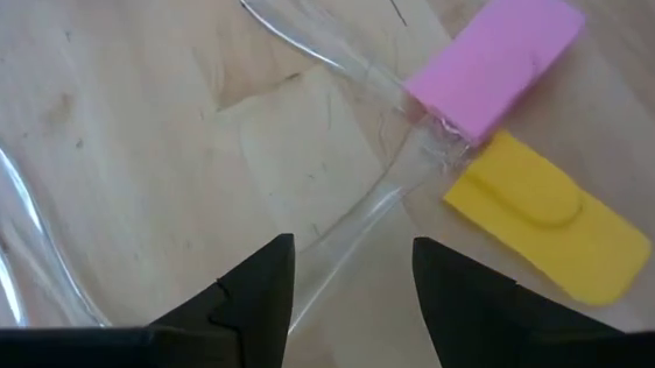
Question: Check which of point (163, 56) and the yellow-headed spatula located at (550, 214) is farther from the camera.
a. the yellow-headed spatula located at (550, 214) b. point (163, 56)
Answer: b

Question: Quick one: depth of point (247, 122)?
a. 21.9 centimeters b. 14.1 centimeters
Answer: b

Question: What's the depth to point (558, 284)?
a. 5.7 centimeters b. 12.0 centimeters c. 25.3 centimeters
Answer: b

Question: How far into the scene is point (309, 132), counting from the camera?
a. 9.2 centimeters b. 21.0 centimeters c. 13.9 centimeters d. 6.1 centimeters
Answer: c

